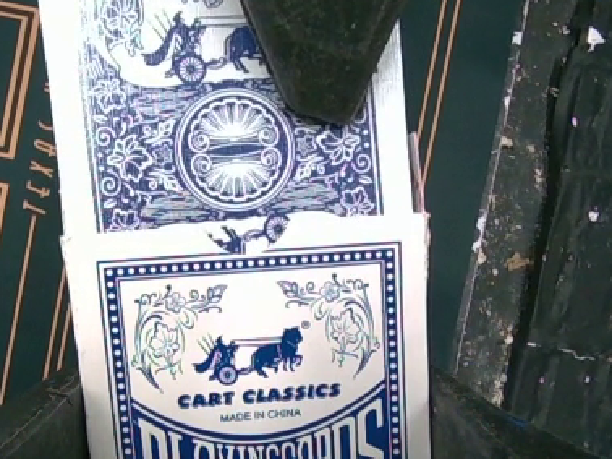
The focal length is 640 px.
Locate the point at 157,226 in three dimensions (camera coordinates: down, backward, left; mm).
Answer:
(-1, -114, 27)

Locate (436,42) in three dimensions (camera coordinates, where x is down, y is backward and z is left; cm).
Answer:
(-9.8, -35.2, -6.9)

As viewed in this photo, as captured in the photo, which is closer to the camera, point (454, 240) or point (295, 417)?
point (295, 417)

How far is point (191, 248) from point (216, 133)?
0.070 ft

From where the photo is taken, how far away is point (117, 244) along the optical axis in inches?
4.43

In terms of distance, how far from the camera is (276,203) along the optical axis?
0.383 ft

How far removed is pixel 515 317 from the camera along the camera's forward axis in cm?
35.9

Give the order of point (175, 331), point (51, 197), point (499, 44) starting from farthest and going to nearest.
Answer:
point (499, 44), point (51, 197), point (175, 331)

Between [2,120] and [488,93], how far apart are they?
10.11 inches

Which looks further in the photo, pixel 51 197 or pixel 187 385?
pixel 51 197

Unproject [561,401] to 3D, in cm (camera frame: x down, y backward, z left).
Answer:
(9.6, -35.2, -14.2)

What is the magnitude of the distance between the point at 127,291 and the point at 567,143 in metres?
0.31

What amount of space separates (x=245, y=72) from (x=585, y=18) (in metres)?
0.31

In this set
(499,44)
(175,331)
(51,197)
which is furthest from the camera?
(499,44)

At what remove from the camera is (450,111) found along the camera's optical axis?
1.152ft

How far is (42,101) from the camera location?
329mm

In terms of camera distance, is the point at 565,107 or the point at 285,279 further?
the point at 565,107

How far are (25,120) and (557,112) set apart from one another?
28.9cm

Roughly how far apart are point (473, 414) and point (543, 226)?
0.28 m

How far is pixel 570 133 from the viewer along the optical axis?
366 millimetres

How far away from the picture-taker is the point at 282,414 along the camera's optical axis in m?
0.11

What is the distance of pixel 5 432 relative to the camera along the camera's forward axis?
0.09 metres

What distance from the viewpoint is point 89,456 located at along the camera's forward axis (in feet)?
0.36
